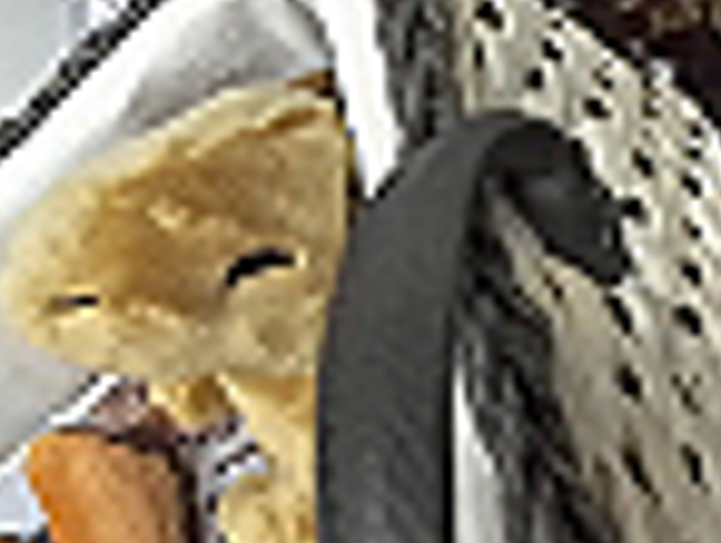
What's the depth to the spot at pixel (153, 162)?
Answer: It's roughly 17.2 centimeters from the lens.
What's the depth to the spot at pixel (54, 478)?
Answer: It's roughly 27.3 centimeters from the lens.
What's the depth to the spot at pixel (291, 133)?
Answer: It's roughly 17.8 centimeters from the lens.
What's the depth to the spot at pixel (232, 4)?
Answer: It's roughly 20.8 centimeters from the lens.
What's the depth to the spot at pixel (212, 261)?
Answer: It's roughly 17.7 centimeters from the lens.
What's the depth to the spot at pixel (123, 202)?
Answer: It's roughly 17.2 centimeters from the lens.
